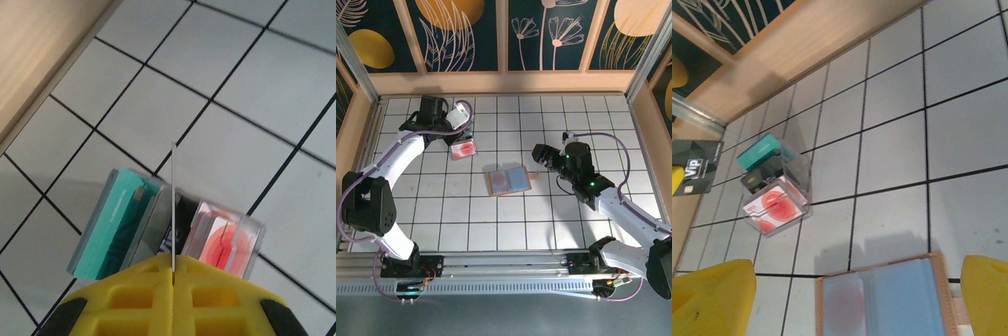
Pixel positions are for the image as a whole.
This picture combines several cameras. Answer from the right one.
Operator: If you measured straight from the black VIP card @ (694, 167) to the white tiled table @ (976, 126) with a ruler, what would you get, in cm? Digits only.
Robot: 31.5
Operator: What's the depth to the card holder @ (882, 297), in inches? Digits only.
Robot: 10.6
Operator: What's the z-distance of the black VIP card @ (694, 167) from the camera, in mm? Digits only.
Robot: 322
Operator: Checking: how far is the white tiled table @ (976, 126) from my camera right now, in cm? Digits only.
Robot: 28.3
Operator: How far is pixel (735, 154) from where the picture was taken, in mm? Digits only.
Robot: 672
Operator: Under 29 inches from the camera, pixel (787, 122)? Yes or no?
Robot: Yes.
